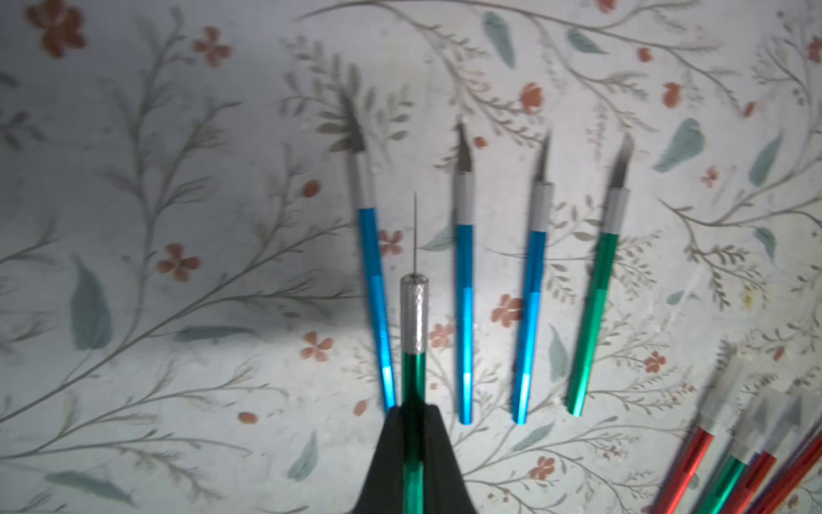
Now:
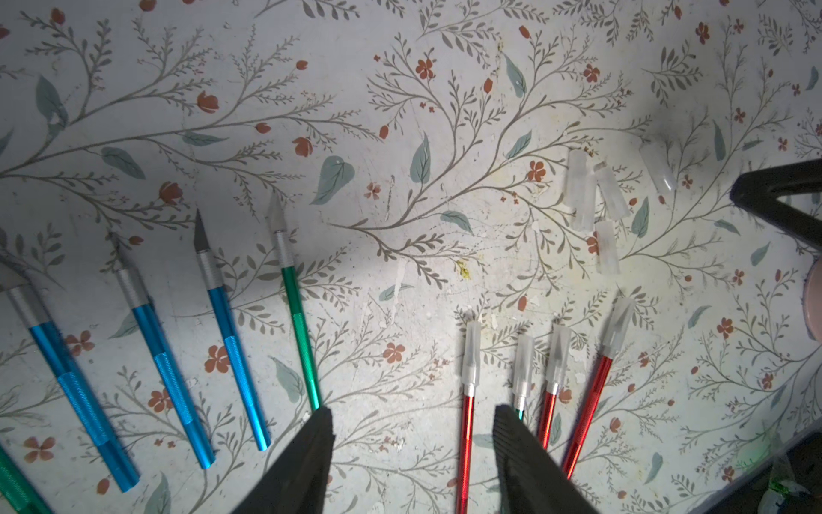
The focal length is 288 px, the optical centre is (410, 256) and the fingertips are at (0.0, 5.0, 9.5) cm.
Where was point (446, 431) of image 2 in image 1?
[663, 458]
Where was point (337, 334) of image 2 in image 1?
[616, 324]
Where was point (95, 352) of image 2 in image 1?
[399, 259]
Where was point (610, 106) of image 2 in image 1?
out of view
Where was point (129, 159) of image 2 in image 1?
[506, 37]
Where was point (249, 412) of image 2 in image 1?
[521, 378]
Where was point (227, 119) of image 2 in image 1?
[618, 28]
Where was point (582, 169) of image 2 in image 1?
out of view
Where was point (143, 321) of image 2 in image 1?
[465, 245]
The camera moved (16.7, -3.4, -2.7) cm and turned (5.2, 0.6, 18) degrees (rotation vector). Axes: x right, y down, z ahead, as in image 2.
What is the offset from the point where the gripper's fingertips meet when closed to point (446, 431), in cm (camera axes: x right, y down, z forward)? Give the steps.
Same point in image 1: (663, 458)
Lens distortion: small
Corrected for the turn = (663, 458) rotated by (-5.2, -0.6, -18) degrees = (728, 402)
Disparity in x = 728 - 446 = 282 px
Pixels from centre = 728 - 410 = 318 px
Depth = (focal length · move right - pixels from centre · move ahead) / disparity = (288 · 16.7 - 318 · (-2.7)) / 282 = (4809.6 - (-858.6)) / 282 = 5668.2 / 282 = 20.1 cm
Right of the camera ≈ 2.5 cm
Down from the camera ≈ 11.4 cm
From the fingertips = (right, down, depth) - fingertips = (2.5, 11.4, 20.1) - (0.0, 5.0, 9.5) = (2.5, 6.4, 10.6) cm
Between the fingers? no
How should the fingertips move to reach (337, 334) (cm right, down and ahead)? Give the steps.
Same point in image 1: (616, 324)
Lens distortion: small
Corrected for the turn = (616, 324) rotated by (-5.2, -0.6, -18) degrees = (630, 283)
Disparity in x = 630 - 337 = 293 px
Pixels from centre = 630 - 410 = 220 px
Depth = (focal length · move right - pixels from centre · move ahead) / disparity = (288 · 16.7 - 220 · (-2.7)) / 293 = (4809.6 - (-594)) / 293 = 5403.6 / 293 = 18.4 cm
Right of the camera ≈ -4.7 cm
Down from the camera ≈ 4.7 cm
From the fingertips = (right, down, depth) - fingertips = (-4.7, 4.7, 18.4) - (0.0, 5.0, 9.5) = (-4.7, -0.3, 8.9) cm
Between the fingers? no
